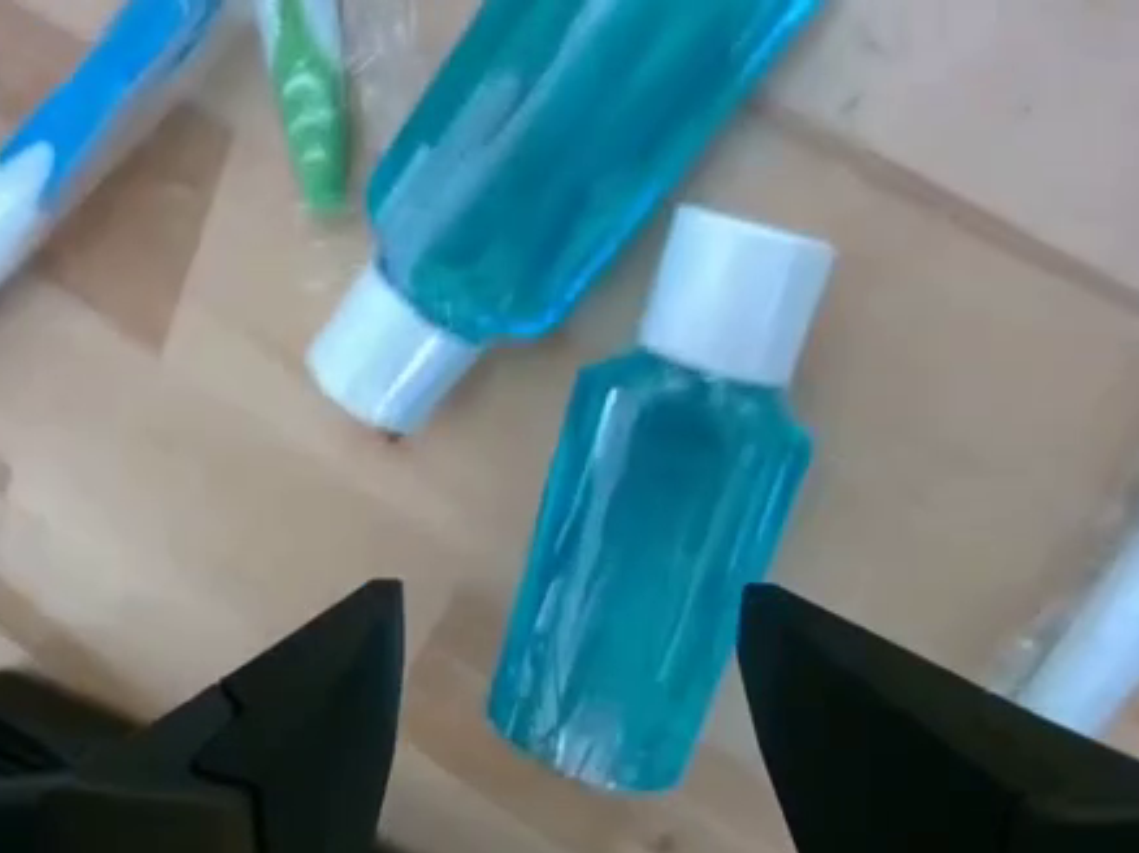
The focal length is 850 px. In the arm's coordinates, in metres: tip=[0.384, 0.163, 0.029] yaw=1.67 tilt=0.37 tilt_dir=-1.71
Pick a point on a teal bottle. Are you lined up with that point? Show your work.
Teal bottle: pixel (651, 563)
Going straight down, the gripper lands at: (601, 572)
Offset right in the picture ≈ 0.007 m
Offset up in the picture ≈ 0.002 m
Picture right, in the arm's axes = (cos(yaw), sin(yaw)) = (cos(1.67), sin(1.67)) = (-0.099, 0.995)
Picture up, in the arm's axes = (-sin(yaw), cos(yaw)) = (-0.995, -0.099)
Move = offset right × picture right + offset up × picture up = 0.007 × (-0.099, 0.995) + 0.002 × (-0.995, -0.099) = (-0.003, 0.007) m
New position = tip + move = (0.384, 0.163) + (-0.003, 0.007) = (0.381, 0.170) m
Length of the move = √((-0.003)² + 0.007²) = 0.008 m
Lined up (within 0.02 m)? 0.008 < 0.02, so yes
